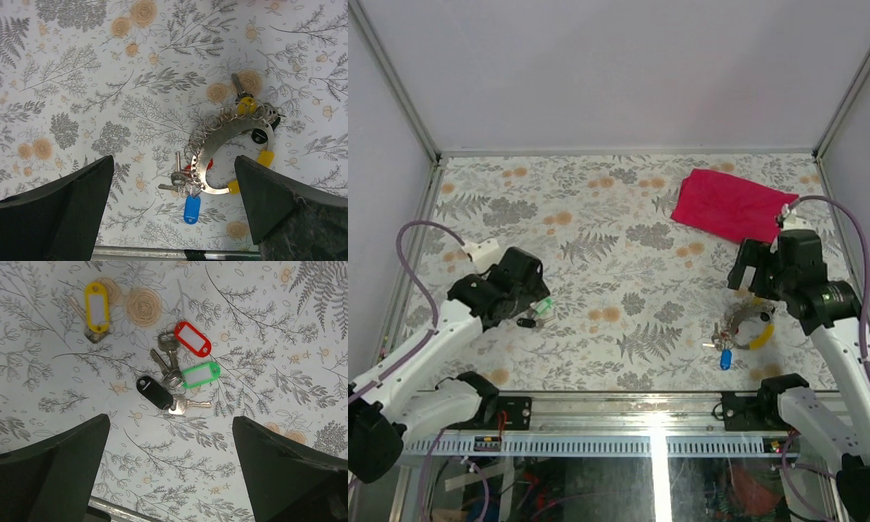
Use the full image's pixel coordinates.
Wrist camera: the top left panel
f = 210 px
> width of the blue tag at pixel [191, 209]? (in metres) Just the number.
0.022
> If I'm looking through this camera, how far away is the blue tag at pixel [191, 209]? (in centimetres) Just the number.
32.0
